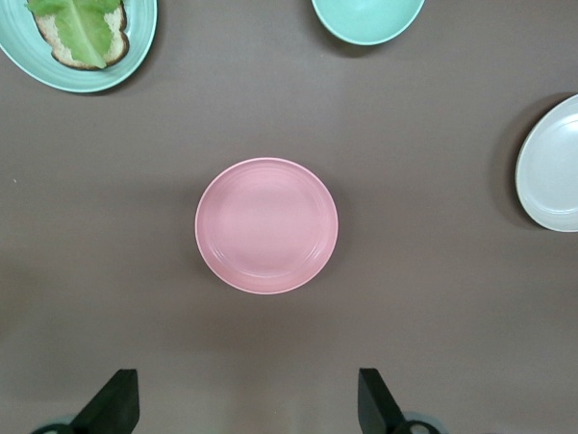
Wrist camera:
left/right distance from the fingertips to the sky blue plate at column 359, row 21
I need it in millimetres. A rough figure will do.
Answer:
114 millimetres to the right
Which one, up or down in the camera frame, makes the tool point straight at the sky blue plate at column 359, row 21?
Answer:
up
What forward advance puts the fingertips level with the sky blue plate at column 359, row 21 in millimetres? A rough figure will do.
Answer:
~312 millimetres
Need to align with the pink plate at column 266, row 220: what's my horizontal and vertical correction in millimetres? A rough figure will do.
Answer:
0 millimetres to the right and 50 millimetres up
If the gripper moves 180 millimetres in the direction it points, is it still short of the pink plate at column 266, row 220, or not? True or false?
Answer:
true
